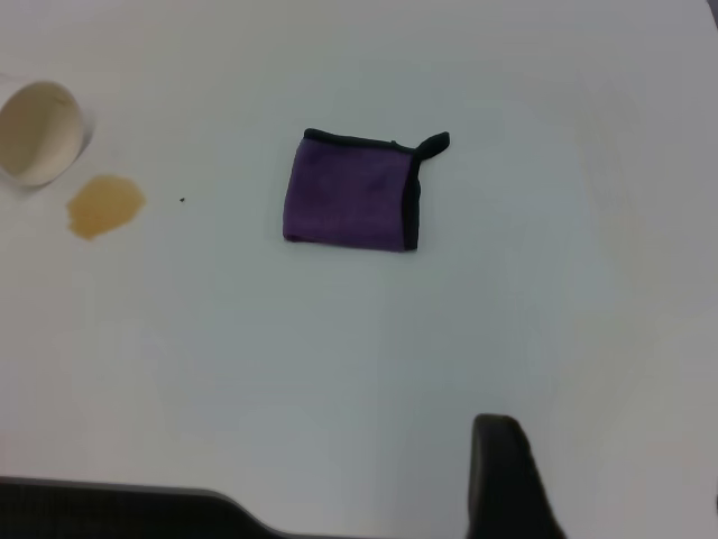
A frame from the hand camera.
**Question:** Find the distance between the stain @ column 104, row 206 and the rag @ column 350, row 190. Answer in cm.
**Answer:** 21.2

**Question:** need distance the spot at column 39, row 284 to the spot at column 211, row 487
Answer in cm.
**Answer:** 22.3

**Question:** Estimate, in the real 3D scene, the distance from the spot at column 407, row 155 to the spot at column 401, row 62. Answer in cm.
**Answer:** 12.9

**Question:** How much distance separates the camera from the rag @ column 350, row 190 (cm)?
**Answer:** 59.0

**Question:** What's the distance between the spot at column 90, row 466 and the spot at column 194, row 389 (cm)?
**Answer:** 8.6

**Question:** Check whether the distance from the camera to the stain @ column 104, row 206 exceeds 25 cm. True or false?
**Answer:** true

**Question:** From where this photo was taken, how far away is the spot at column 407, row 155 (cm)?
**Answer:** 61.6

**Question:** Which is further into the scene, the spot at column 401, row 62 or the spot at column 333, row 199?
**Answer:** spot at column 401, row 62

